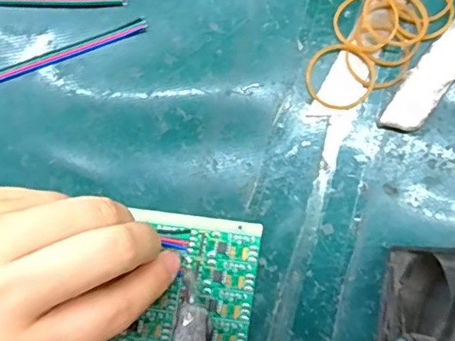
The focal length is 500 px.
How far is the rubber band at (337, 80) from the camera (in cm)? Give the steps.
Opposite edges: (351, 53), (315, 116)
Real size ≈ 3.5 cm
Size in pixels = sqrt((351 - 315)^2 + (116 - 53)^2) = 73 px
Distance = focal length * real size / size in pixels = 500 * 3.5 / 73 = 24.0 cm
